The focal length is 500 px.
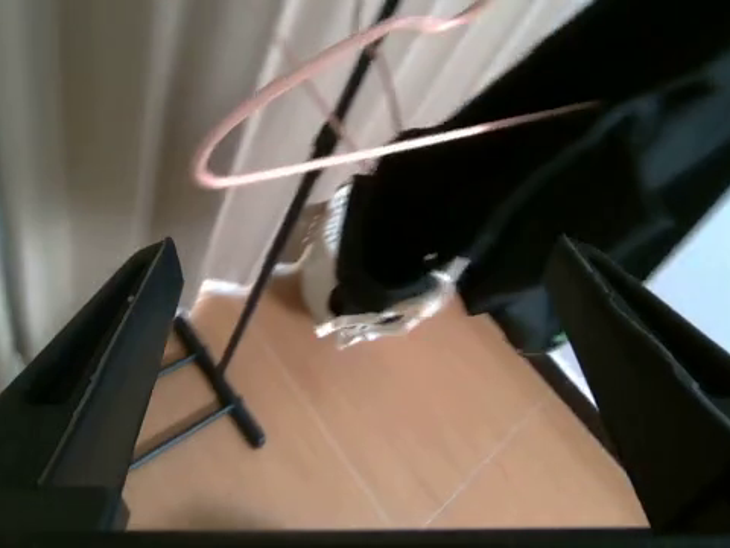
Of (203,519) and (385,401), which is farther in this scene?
(385,401)

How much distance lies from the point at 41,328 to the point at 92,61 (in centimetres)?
55.8

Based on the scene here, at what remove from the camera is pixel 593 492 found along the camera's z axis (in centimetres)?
148.8

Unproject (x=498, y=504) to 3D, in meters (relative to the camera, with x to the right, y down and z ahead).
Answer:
(0.350, 0.612, 1.332)

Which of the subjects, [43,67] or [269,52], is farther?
[269,52]

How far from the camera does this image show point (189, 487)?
1049 millimetres

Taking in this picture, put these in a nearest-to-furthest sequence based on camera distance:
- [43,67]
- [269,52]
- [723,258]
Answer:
[43,67]
[269,52]
[723,258]

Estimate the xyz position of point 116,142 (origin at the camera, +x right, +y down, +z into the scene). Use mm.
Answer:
(-383, -203, 732)

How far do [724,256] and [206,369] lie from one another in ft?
4.274

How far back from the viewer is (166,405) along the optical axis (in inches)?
44.66

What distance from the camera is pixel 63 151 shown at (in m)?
0.681

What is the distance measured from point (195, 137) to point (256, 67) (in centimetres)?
15.7

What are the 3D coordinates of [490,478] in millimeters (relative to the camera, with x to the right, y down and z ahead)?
(339, 560, 1373)

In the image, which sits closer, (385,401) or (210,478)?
(210,478)

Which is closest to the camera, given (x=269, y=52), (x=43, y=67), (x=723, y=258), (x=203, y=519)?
(x=43, y=67)

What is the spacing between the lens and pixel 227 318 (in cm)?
135.1

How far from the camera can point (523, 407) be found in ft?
5.213

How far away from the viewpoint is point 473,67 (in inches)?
48.91

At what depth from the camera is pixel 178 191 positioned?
35.84 inches

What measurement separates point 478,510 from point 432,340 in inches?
20.16

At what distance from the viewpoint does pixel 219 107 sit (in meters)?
0.811

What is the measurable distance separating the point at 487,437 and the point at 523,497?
0.177 metres

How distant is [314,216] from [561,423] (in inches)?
40.32
